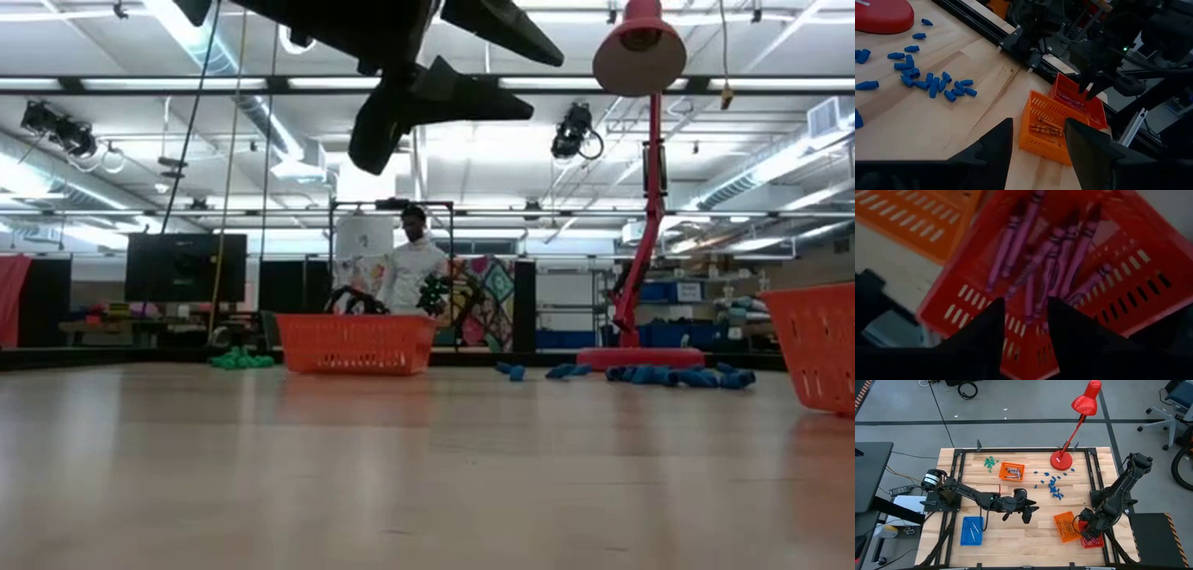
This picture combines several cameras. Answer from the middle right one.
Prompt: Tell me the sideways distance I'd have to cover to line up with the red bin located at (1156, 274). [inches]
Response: right: 3.3 in

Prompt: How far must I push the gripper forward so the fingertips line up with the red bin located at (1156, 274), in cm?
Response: ~2.4 cm

